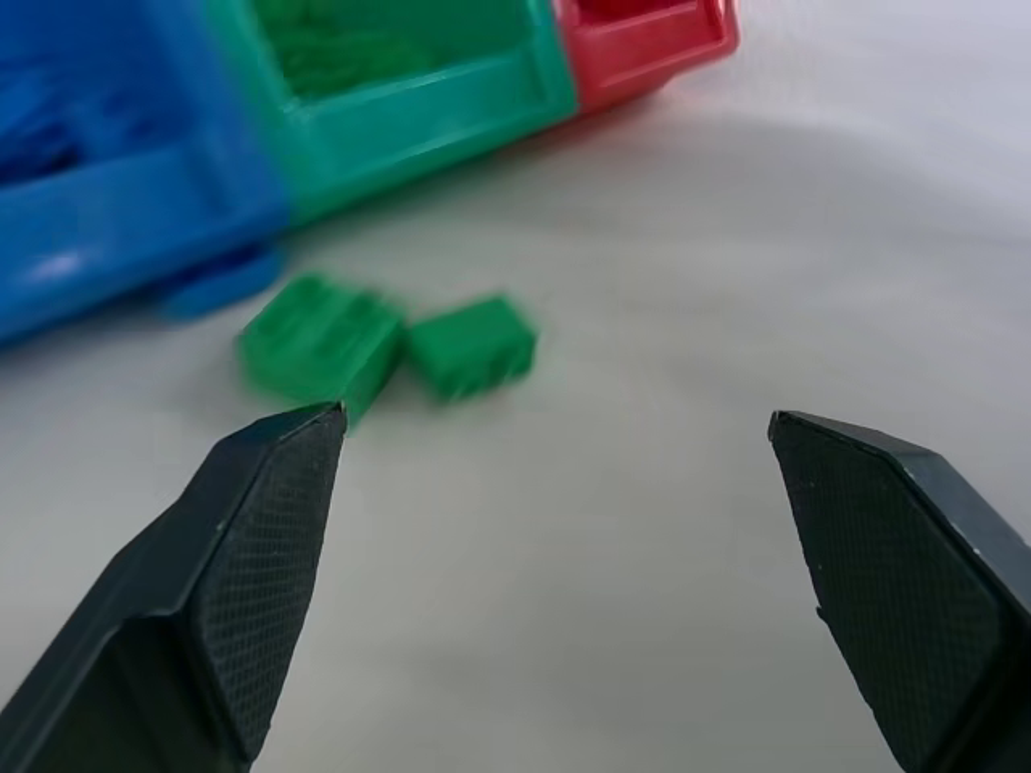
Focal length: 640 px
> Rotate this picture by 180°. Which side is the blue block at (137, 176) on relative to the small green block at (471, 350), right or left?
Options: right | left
right
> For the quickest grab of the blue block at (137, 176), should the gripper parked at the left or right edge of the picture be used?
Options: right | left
left
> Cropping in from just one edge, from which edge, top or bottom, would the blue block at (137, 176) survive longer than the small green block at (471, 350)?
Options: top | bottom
bottom
